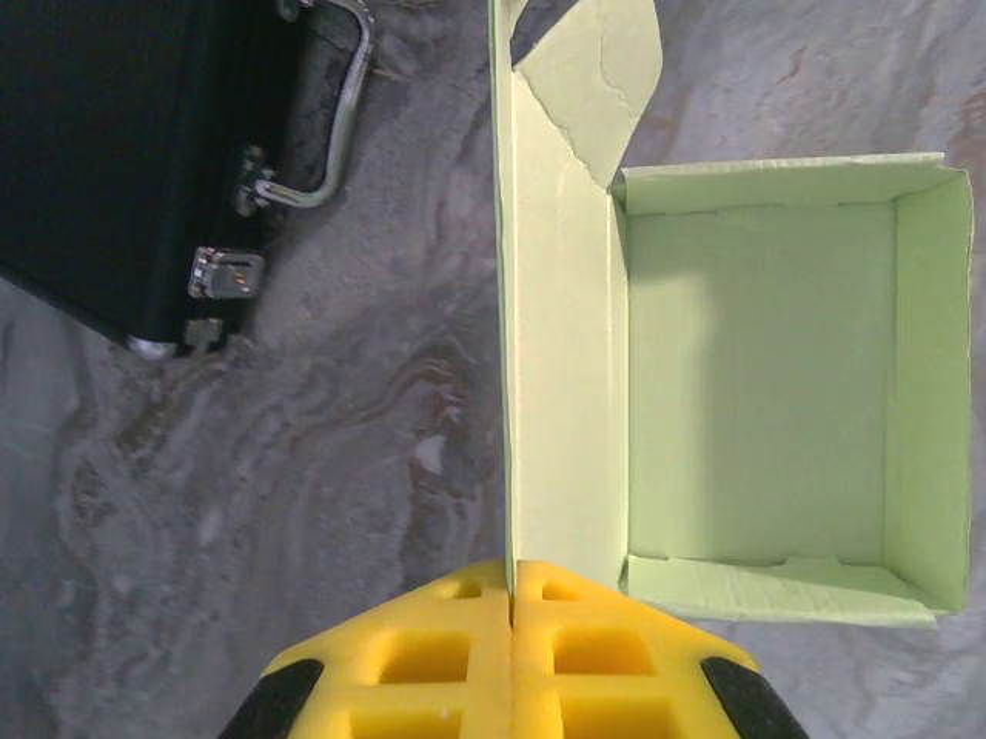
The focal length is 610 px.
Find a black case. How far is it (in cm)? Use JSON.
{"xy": [145, 111], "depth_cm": 27.5}
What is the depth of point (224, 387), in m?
0.370
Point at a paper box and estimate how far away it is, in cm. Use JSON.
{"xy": [737, 337], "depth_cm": 23.3}
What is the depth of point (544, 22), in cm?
26.5
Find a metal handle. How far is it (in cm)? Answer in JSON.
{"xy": [265, 191], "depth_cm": 30.0}
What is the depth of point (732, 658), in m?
0.062
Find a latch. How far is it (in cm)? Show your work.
Location: (224, 276)
Endpoints: (191, 273), (262, 273)
Apparent size = 262 - 191 = 71 px
Real size ≈ 3.8 cm
Depth = focal length · real size / apparent size = 610 · 3.8 / 71 = 32.6 cm
